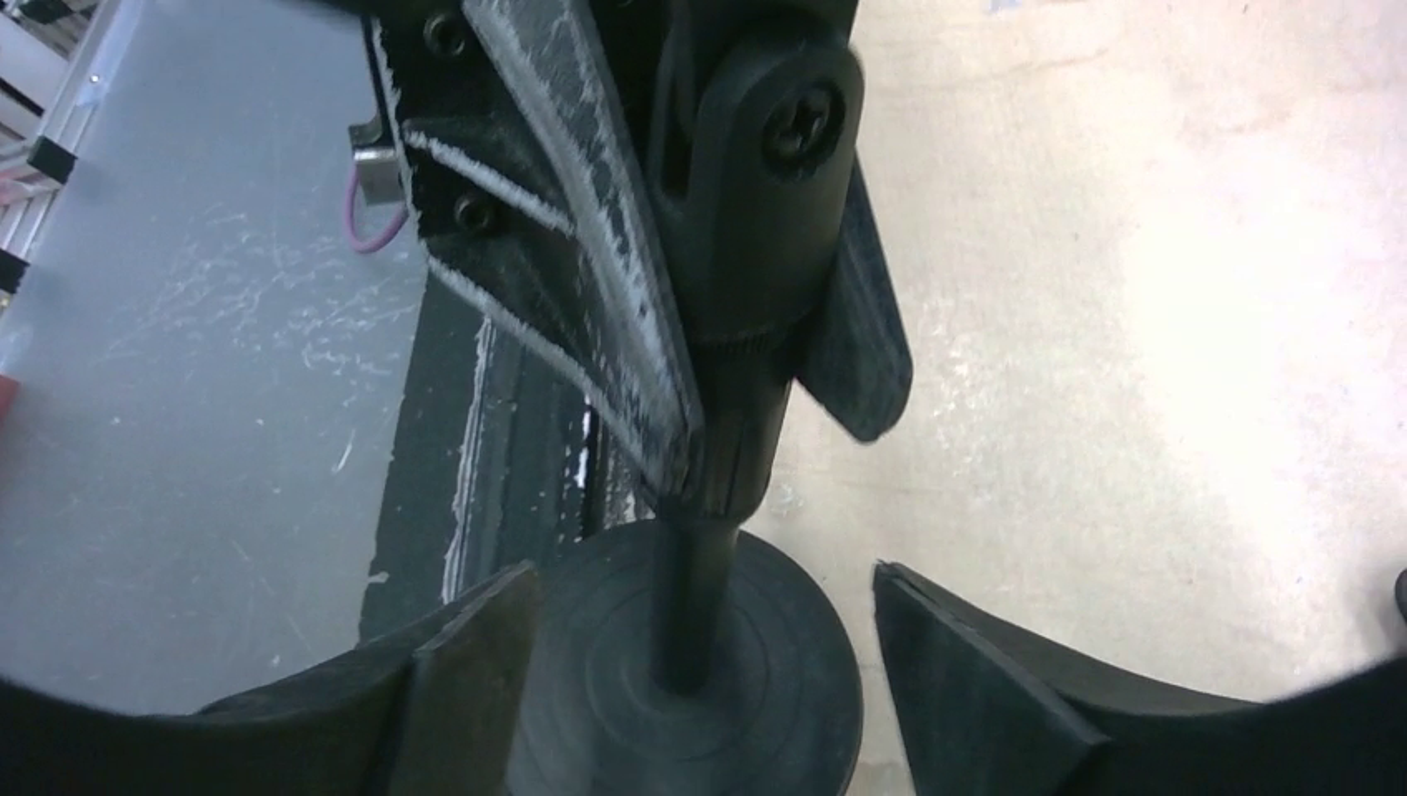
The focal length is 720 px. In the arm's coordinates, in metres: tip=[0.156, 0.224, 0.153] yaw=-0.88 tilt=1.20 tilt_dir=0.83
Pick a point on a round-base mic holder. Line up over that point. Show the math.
Round-base mic holder: at (759, 737)
Going straight down, the gripper lands at: (705, 584)
Offset right in the image ≈ -0.005 m (measured parallel to the ground, though from here the point appears right of the landing spot)
Offset up in the image ≈ -0.028 m
Image right, in the arm's axes = (cos(yaw), sin(yaw)) = (cos(-0.88), sin(-0.88)) = (0.637, -0.771)
Image up, in the arm's axes = (-sin(yaw), cos(yaw)) = (0.771, 0.637)
Move = offset right * image right + offset up * image up = -0.005 * (0.637, -0.771) + (-0.028) * (0.771, 0.637) = (-0.025, -0.014) m
Target = tip + move = (0.156, 0.224) + (-0.025, -0.014) = (0.131, 0.210) m
Length of the move = sqrt((-0.025)^2 + (-0.014)^2) = 0.029 m
Lined up before the move (within 0.02 m)? 0.029 >= 0.02, so no
